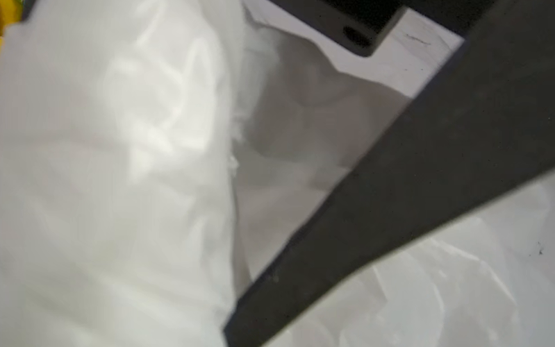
- Please report the distance between the lens and the spot at (194,41).
- 6.0 centimeters.
- Let me check the distance from the spot at (360,167) to the spot at (194,41).
- 3.0 centimeters.
- How far is the spot at (522,71) from where the picture was taken?
- 7.0 centimeters.
- If you measured straight from the spot at (269,282) to the spot at (547,3) with a ruler, what would you get?
- 5.0 centimeters.
- How far away from the viewer does the spot at (360,167) sit?
- 7.5 centimeters.
